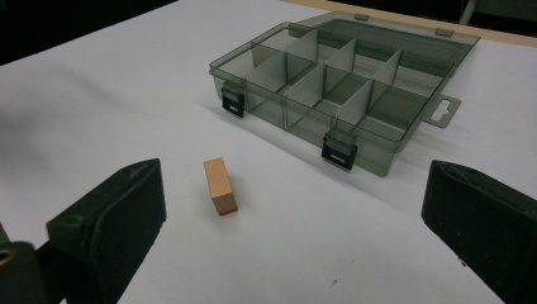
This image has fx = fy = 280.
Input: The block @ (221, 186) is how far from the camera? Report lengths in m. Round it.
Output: 0.19 metres
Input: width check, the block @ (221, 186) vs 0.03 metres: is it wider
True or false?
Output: false
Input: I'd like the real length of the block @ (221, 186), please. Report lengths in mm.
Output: 40 millimetres
